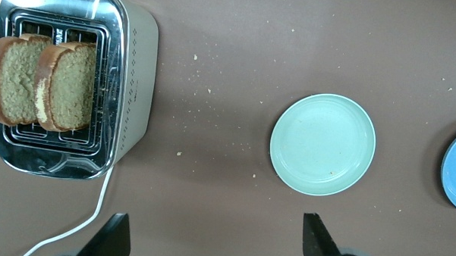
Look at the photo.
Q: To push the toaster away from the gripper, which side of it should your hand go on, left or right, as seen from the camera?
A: right
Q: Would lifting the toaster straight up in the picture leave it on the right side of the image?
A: no
